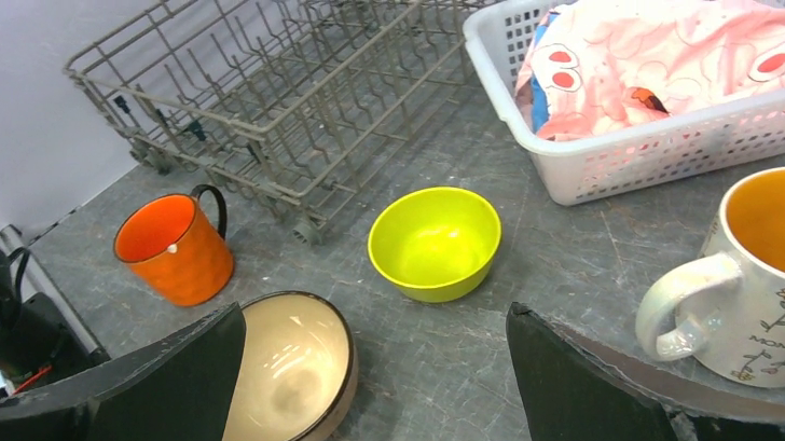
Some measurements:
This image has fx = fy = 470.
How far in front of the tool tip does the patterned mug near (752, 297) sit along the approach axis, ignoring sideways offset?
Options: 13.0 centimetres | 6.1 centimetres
6.1 centimetres

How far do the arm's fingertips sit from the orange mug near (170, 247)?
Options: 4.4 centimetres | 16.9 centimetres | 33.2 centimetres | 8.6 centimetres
33.2 centimetres

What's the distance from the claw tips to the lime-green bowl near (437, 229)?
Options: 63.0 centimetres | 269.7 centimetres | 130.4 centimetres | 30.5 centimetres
30.5 centimetres

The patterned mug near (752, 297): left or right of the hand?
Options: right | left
right

